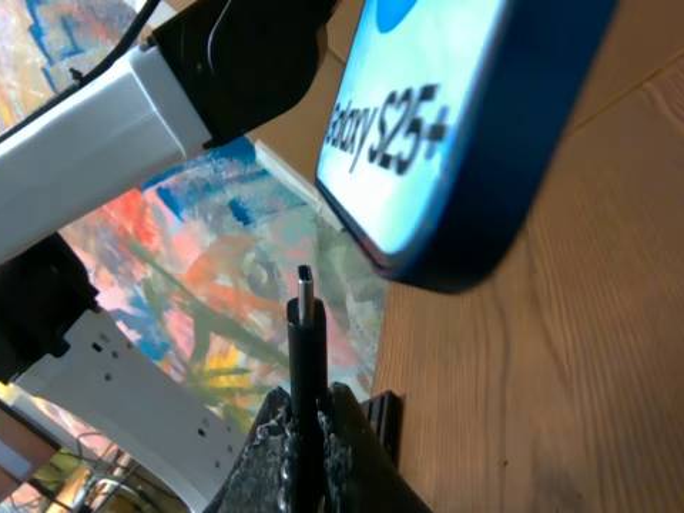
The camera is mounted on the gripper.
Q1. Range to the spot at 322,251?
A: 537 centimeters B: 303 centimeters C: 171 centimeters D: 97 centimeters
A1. D

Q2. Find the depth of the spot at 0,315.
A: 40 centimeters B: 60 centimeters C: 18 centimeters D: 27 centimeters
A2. D

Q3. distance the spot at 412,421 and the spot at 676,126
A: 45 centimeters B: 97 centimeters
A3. A

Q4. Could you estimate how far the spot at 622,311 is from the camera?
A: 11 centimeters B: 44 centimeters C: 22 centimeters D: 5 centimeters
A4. B

